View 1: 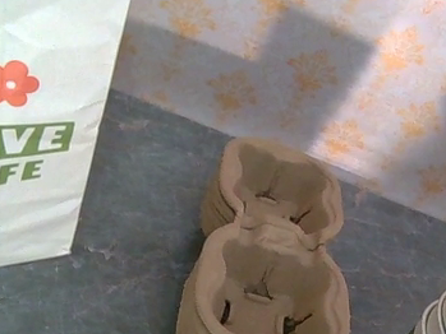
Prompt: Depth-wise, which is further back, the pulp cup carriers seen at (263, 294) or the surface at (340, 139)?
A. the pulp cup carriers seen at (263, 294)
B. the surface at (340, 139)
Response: B.

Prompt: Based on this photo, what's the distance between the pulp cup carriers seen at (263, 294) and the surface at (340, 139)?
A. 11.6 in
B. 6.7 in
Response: A.

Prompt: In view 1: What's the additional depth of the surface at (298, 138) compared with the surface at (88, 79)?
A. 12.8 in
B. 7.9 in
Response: A.

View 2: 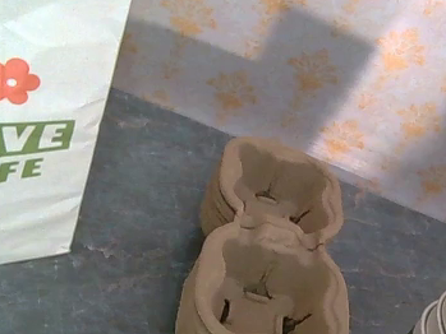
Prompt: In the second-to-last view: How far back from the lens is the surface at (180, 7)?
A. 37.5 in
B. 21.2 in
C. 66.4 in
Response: B.

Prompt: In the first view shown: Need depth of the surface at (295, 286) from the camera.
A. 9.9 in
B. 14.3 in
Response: B.

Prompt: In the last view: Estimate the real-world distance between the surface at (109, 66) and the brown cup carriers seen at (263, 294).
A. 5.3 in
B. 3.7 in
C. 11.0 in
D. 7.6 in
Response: D.

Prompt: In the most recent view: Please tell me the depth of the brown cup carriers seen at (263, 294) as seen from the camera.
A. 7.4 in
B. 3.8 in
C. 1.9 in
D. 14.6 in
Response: D.

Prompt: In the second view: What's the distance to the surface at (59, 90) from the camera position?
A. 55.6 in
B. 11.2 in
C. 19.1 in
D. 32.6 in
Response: B.

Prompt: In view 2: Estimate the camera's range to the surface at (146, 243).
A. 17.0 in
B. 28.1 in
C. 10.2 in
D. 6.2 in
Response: A.

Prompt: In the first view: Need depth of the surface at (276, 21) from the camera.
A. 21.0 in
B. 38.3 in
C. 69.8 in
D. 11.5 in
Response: A.

